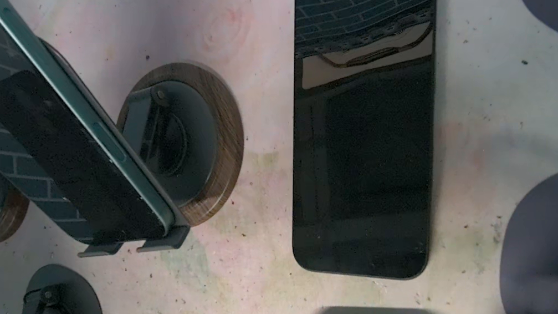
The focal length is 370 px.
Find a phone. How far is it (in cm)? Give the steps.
Position in the image: (364, 85)
Opposite edges: (294, 108), (433, 111)
Apparent span = sqrt((433 - 294)^2 + (111 - 108)^2) = 139 px
Actual span ≈ 7.1 cm
Distance = focal length * actual span / apparent span = 370 * 7.1 / 139 = 18.9 cm
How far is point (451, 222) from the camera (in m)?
0.18
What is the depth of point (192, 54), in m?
0.23
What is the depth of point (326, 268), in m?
0.20
